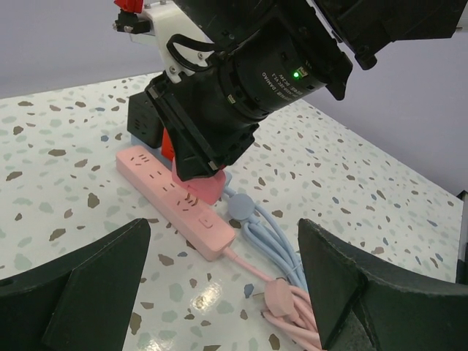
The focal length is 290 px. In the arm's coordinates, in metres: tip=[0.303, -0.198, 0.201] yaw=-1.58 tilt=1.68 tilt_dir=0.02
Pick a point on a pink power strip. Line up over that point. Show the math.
Pink power strip: pixel (192, 217)
Going straight down, the gripper lands at: (175, 348)
Offset right in the picture ≈ -0.004 m
Offset up in the picture ≈ 0.136 m
Picture right, in the arm's axes = (cos(yaw), sin(yaw)) = (cos(-1.58), sin(-1.58)) = (-0.009, -1.000)
Picture up, in the arm's axes = (-sin(yaw), cos(yaw)) = (1.000, -0.009)
Move = offset right × picture right + offset up × picture up = -0.004 × (-0.009, -1.000) + 0.136 × (1.000, -0.009) = (0.136, 0.003) m
Goal = tip + move = (0.303, -0.198) + (0.136, 0.003) = (0.439, -0.195) m
Length of the move = √(0.136² + 0.003²) = 0.136 m
Already lined up (within 0.02 m)? 0.136 ≥ 0.02, so no
